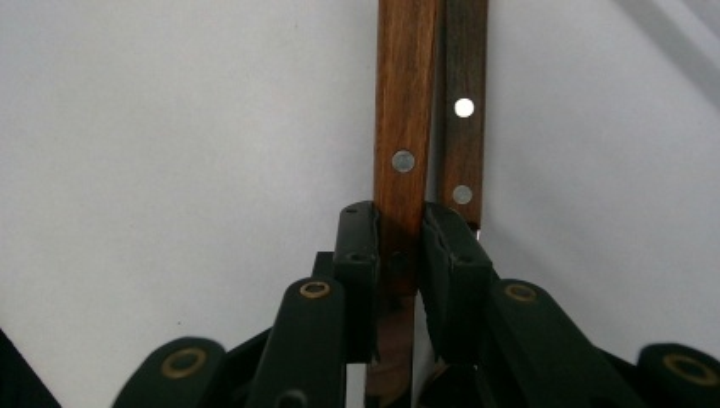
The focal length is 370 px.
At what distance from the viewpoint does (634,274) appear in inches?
4.56

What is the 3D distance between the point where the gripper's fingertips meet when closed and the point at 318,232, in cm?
2.5

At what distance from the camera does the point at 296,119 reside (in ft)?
0.410

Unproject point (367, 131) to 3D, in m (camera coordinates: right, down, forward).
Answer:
(0.003, -0.024, 0.123)

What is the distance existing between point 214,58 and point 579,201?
13.2 cm

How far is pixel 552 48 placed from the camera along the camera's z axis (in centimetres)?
11.9

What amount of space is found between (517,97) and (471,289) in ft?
0.250

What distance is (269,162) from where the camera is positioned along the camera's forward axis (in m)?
0.125

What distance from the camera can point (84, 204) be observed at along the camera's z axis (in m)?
0.130

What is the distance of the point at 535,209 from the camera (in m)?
0.120

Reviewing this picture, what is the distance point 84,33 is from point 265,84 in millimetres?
71

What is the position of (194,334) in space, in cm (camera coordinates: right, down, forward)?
(-5.6, 4.4, 12.5)

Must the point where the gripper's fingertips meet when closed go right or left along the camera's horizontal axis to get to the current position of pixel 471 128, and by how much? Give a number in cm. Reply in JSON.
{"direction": "right", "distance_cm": 2.5}

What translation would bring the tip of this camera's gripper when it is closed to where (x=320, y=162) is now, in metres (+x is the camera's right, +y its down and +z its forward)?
(-0.022, -0.020, 0.012)

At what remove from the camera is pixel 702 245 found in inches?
4.52

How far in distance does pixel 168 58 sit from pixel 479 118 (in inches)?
4.26

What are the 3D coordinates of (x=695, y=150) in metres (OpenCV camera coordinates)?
(0.106, -0.017, 0.116)

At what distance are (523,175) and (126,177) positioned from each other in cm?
13.6

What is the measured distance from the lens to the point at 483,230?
121 millimetres

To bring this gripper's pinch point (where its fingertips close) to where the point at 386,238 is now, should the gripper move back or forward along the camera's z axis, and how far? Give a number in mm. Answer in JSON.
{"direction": "back", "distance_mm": 22}

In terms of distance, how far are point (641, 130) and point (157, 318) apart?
0.172 m

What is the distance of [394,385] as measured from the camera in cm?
9.3
